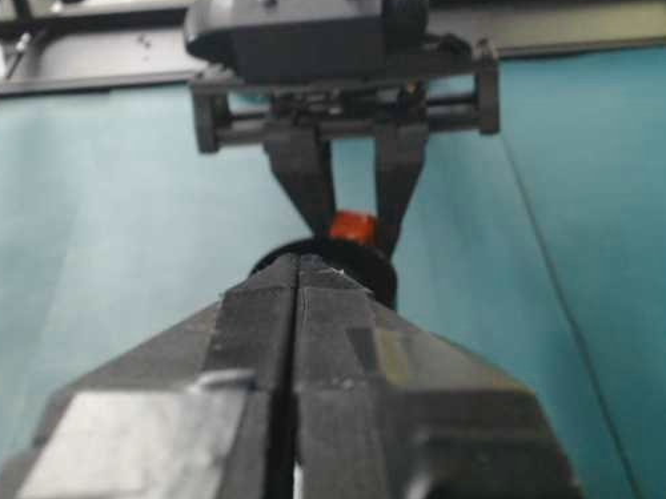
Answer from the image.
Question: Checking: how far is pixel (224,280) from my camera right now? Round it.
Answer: 0.57 metres.

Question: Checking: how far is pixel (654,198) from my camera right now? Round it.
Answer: 0.61 metres.

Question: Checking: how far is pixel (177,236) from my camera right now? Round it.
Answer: 0.61 metres.

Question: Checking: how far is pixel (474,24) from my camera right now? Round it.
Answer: 0.88 metres.

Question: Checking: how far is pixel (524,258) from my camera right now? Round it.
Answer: 0.57 metres.

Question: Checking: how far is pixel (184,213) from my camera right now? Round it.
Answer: 0.64 metres.

